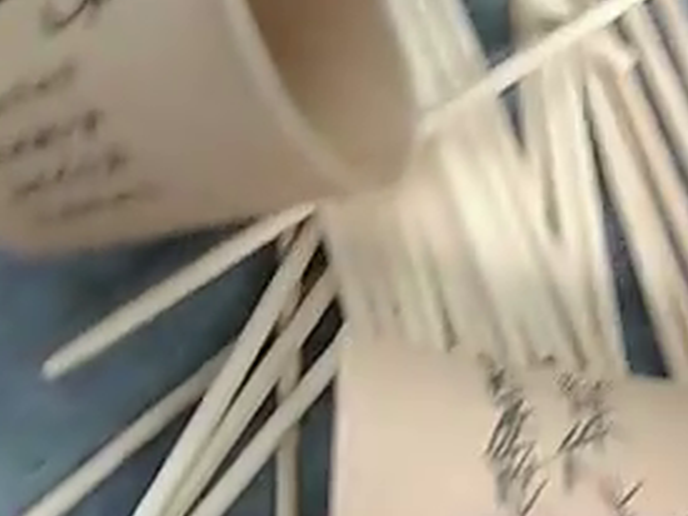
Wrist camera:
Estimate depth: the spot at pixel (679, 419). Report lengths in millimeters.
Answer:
About 205 millimeters from the camera.
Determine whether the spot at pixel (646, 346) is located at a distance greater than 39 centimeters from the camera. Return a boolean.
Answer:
false
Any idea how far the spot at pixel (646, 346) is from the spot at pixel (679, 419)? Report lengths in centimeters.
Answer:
Approximately 7 centimeters.
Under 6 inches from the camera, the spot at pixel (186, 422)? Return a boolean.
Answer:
false
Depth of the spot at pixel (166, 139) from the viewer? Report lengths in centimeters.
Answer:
Around 22 centimeters.
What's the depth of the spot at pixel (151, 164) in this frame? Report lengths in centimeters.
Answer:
23 centimeters.
